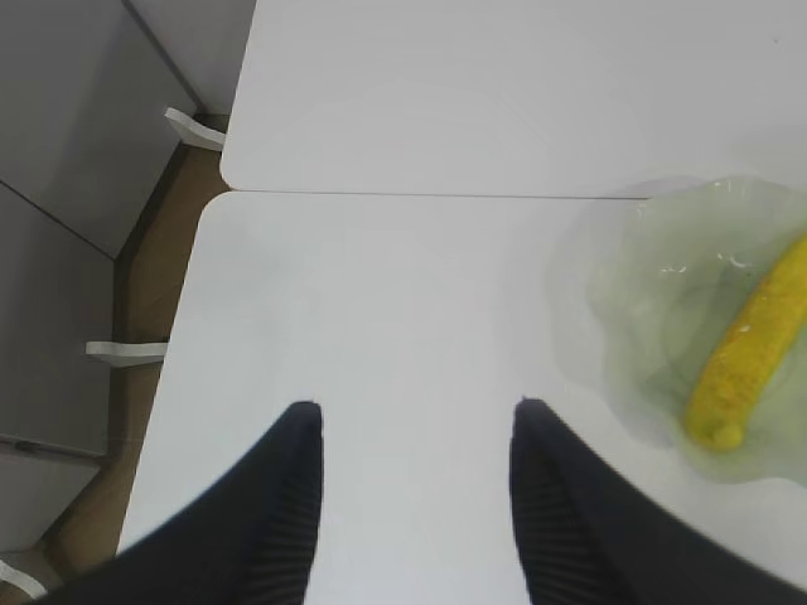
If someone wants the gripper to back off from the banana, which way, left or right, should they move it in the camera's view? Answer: Left
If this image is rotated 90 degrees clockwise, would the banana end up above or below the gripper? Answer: Below
